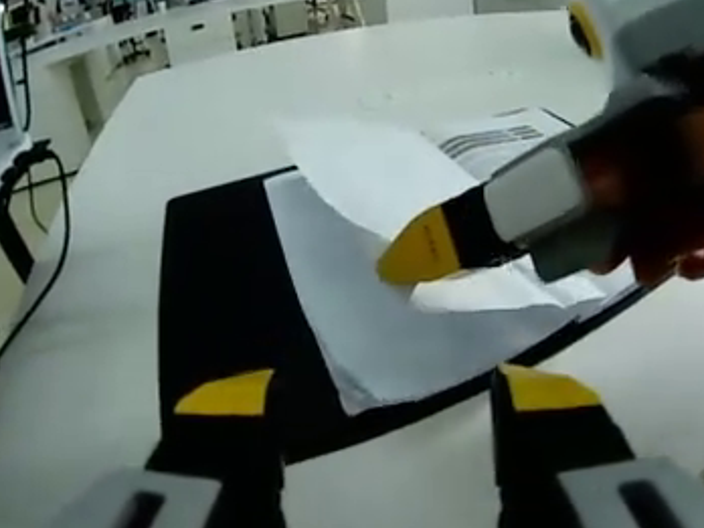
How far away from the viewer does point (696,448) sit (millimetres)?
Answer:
168mm
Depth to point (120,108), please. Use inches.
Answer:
29.7in
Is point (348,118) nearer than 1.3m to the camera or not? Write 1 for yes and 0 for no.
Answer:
1
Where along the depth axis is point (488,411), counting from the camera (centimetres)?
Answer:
22.5cm
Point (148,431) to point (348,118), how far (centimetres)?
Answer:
46.0cm
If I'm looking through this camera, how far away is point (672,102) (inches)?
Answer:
3.5in
